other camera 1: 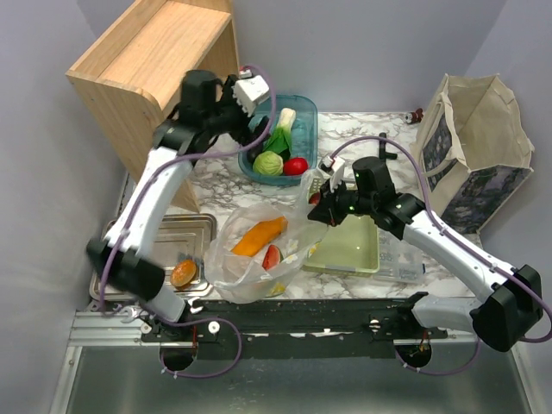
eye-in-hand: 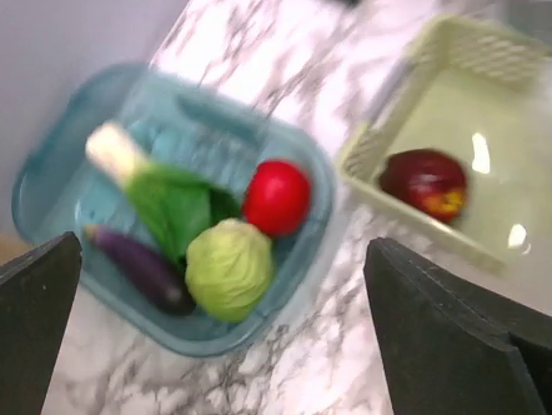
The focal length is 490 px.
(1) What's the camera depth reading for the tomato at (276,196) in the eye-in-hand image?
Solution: About 0.489 m from the camera.
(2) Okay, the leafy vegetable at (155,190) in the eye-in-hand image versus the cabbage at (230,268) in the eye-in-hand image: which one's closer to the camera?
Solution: The cabbage is in front.
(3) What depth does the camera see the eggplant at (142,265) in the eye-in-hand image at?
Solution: Roughly 0.533 m from the viewpoint.
